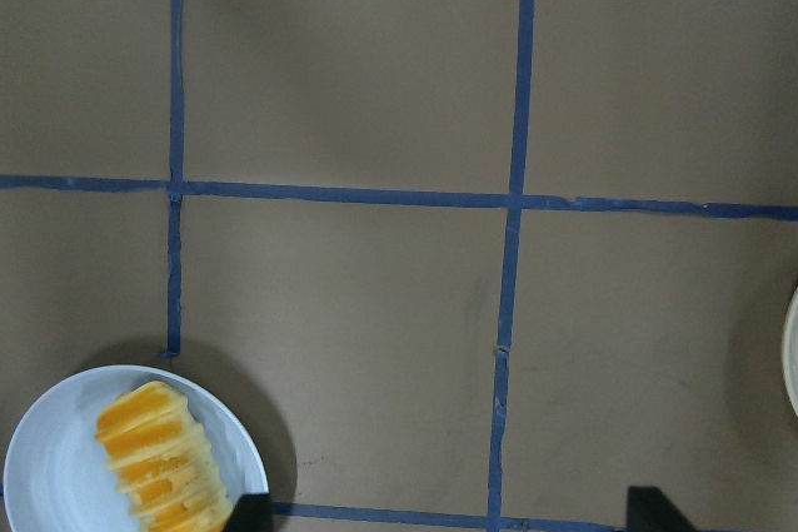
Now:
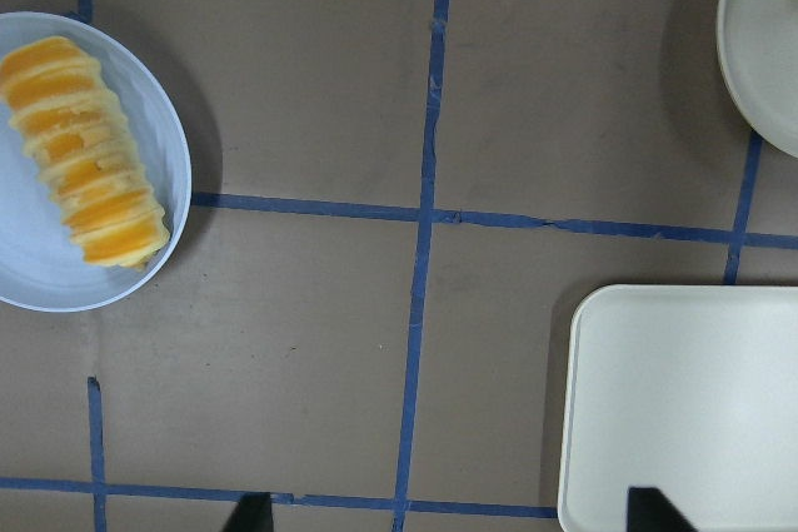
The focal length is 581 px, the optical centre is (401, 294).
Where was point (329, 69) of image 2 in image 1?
[398, 392]
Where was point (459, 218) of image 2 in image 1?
[527, 525]
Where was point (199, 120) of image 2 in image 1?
[275, 438]
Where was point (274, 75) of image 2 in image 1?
[346, 399]
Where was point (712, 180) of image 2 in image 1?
[786, 488]
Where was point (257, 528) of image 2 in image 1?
on the gripper
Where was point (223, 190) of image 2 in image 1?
[297, 500]
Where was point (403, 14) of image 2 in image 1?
[467, 343]
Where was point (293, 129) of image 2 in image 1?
[363, 446]
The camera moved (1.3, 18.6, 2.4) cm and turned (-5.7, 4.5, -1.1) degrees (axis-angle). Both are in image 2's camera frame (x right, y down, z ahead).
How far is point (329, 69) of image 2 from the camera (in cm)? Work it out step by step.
Same point in image 1: (398, 392)
Lens distortion: small
Corrected for the turn = (398, 392) rotated by (5.7, -4.5, 1.1) degrees = (351, 333)
Parallax in y = 333 - 69 = 264 px
Pixels from centre = 333 - 294 = 39 px
Depth = (focal length * move down - pixels from centre * move ahead) / parallax = (581 * 18.6 - 39 * 2.4) / 264 = (10806.6 - 93.6) / 264 = 10713 / 264 = 40.6 cm
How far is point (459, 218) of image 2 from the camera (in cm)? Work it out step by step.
Same point in image 1: (527, 525)
Lens distortion: small
Corrected for the turn = (527, 525) rotated by (5.7, -4.5, 1.1) degrees = (473, 460)
Parallax in y = 460 - 218 = 242 px
Pixels from centre = 460 - 294 = 166 px
Depth = (focal length * move down - pixels from centre * move ahead) / parallax = (581 * 18.6 - 166 * 2.4) / 242 = (10806.6 - 398.4) / 242 = 10408.2 / 242 = 43.0 cm
